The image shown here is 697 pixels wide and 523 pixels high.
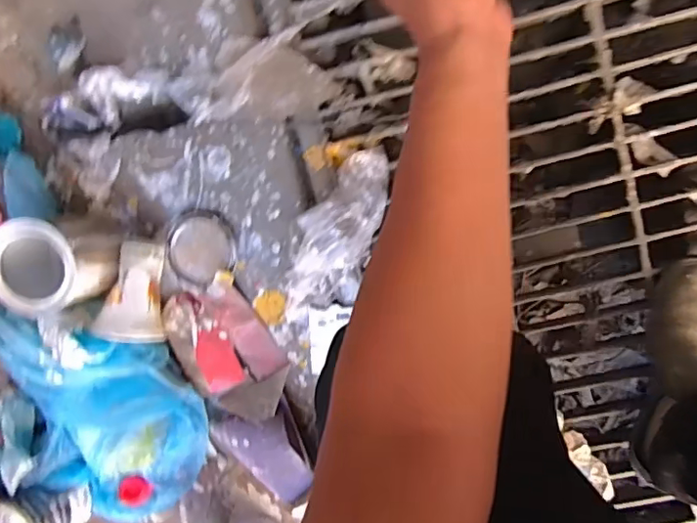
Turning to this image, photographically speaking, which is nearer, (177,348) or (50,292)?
(50,292)

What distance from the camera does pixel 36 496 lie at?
72.6 centimetres

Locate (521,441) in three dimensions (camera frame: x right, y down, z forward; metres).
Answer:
(0.134, 0.139, 0.418)

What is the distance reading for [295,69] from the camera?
0.694 meters

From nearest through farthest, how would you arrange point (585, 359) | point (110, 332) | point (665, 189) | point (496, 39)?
point (496, 39), point (665, 189), point (110, 332), point (585, 359)

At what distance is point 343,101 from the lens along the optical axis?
697 millimetres

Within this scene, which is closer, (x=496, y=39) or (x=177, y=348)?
(x=496, y=39)

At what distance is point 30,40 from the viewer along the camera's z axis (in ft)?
2.561

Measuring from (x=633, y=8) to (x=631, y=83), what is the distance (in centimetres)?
9.4

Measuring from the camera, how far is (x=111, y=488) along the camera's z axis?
30.86 inches

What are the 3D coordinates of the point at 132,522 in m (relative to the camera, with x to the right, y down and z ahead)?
(-0.299, 0.365, 0.807)

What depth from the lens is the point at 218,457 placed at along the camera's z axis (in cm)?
79.1

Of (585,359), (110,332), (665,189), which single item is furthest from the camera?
(585,359)

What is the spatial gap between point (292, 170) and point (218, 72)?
0.154 meters

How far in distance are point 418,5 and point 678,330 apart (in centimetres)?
49.1

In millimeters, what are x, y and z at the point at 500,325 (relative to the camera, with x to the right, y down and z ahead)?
(87, 36, 312)

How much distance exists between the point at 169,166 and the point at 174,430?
356 mm

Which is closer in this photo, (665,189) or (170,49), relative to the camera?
(665,189)

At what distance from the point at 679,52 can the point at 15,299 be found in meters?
0.837

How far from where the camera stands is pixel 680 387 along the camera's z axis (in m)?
0.586

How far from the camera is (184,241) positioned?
76.1 centimetres

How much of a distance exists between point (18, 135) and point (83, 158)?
10.8 centimetres

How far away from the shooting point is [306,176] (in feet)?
2.362
